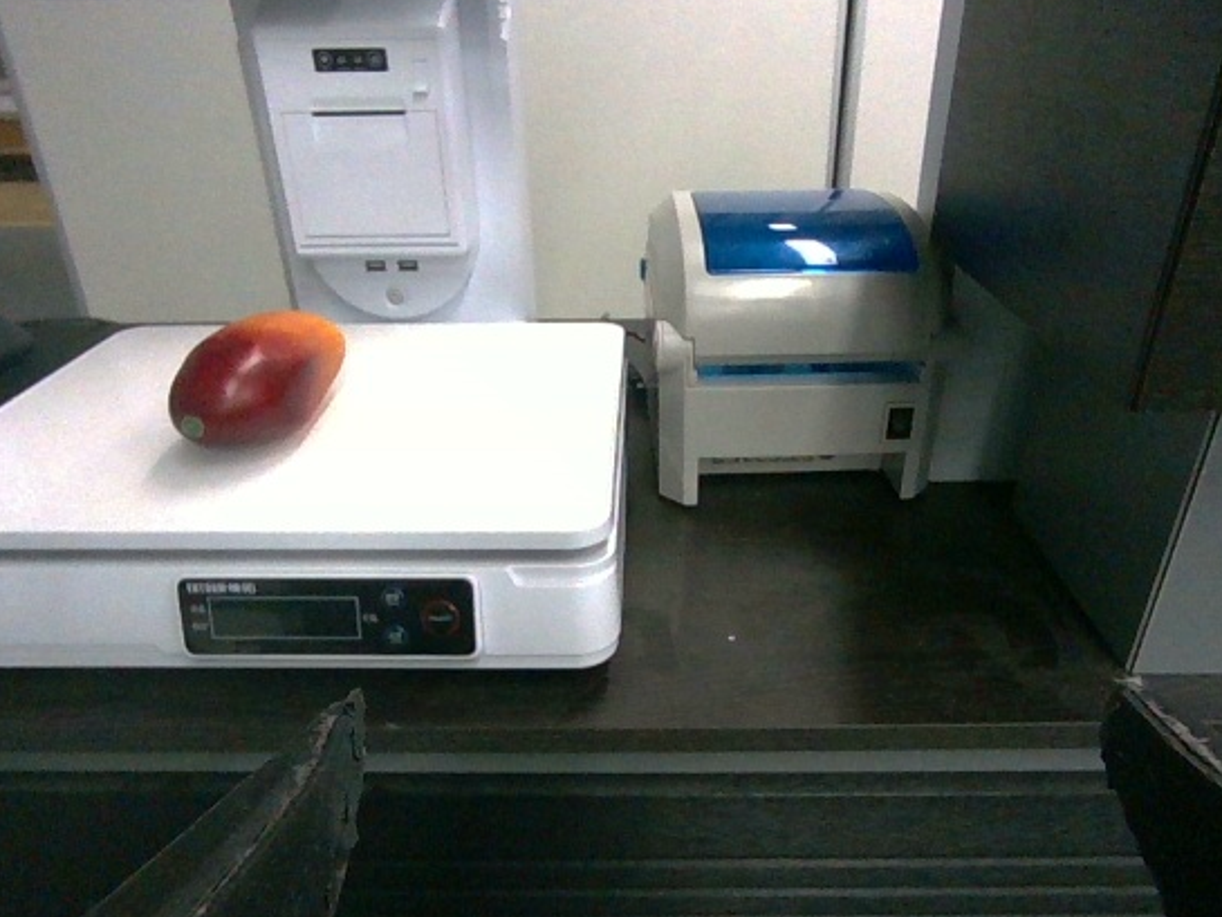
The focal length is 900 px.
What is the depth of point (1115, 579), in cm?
43.3
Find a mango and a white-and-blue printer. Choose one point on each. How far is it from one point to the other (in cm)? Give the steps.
Mango: pixel (256, 380), depth ≈ 42.0 cm
White-and-blue printer: pixel (794, 301), depth ≈ 50.9 cm
Difference in the image plane ≈ 27.3 cm
Depth difference = 50.9 − 42.0 = 8.9 cm
Total distance = √(difference in the image plane² + depth difference²) = √(27.3² + 8.9²) = 28.7 cm
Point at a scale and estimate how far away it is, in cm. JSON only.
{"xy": [276, 557], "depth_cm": 38.6}
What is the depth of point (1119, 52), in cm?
30.8
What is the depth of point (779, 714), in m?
0.409
